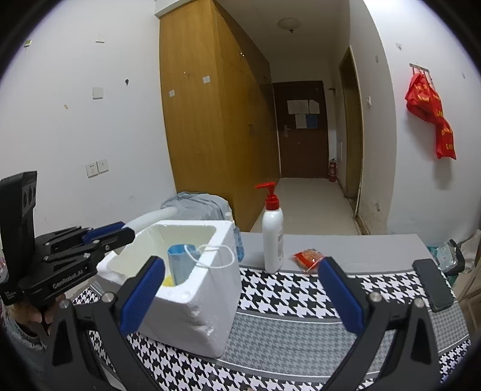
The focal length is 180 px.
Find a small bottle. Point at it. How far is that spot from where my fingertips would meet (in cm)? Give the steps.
Where the fingertips would meet: at (242, 255), depth ≈ 12.9 cm
Small bottle: at (273, 219), depth ≈ 35.1 cm
Ahead = object depth - fingertip depth = 35.1 - 12.9 = 22.2 cm
Right of the fingertips ≈ 6.1 cm
Down from the fingertips ≈ -0.9 cm
Distance = sqrt(ahead^2 + right^2 + down^2) = sqrt(22.2^2 + 6.1^2 + (-0.9)^2) = 23.0 cm
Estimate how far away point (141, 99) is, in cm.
117.6
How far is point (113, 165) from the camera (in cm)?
104.4
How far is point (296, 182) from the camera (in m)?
3.52
